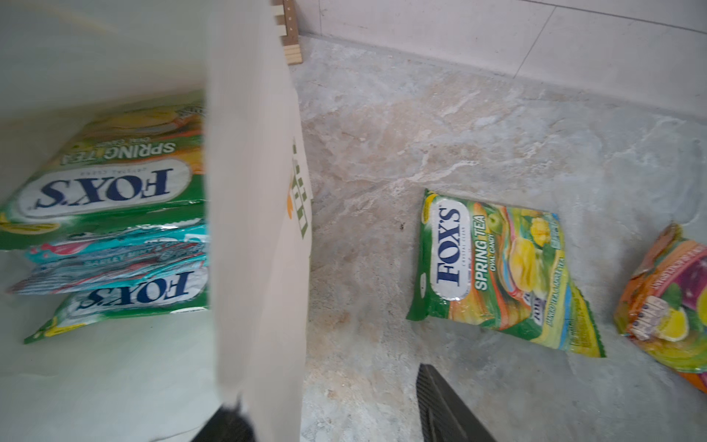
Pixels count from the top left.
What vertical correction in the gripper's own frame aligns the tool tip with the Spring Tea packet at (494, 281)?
down 4.6 cm
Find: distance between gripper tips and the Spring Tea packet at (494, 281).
19.2 cm
